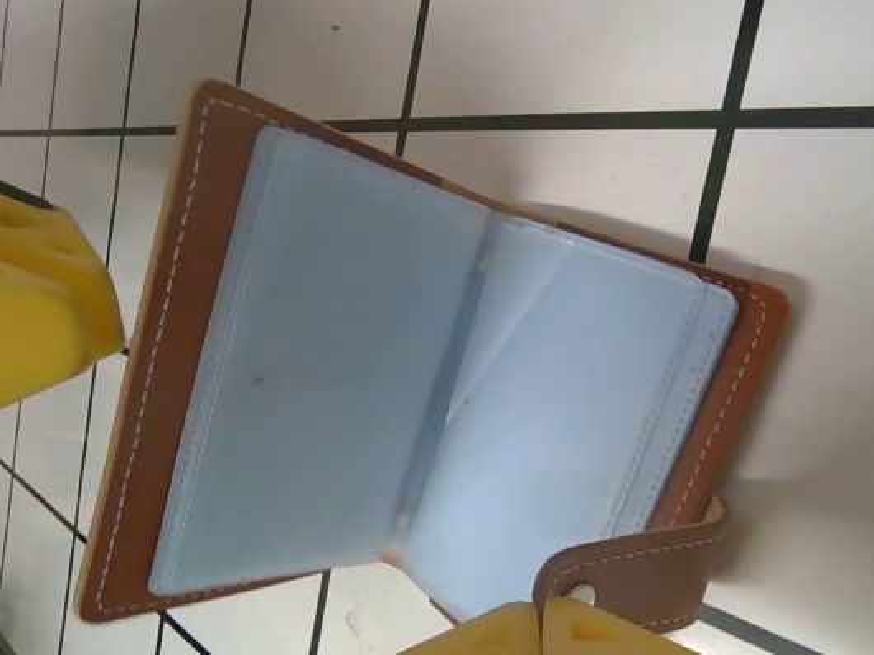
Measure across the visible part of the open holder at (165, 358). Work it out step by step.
True size: about 11.0 cm
Edge pixels: (132, 347), (718, 477)
Apparent size = sqrt((718 - 132)^2 + (477 - 347)^2) = 600 px
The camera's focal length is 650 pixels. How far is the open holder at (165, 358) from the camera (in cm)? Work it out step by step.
Depth = focal length * true size / apparent size = 650 * 11.0 / 600 = 11.9 cm
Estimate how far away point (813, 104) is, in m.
0.124
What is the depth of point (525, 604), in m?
0.088
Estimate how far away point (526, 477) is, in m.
0.153
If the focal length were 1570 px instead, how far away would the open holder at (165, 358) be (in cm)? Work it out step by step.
Depth = focal length * true size / apparent size = 1570 * 11.0 / 600 = 28.8 cm
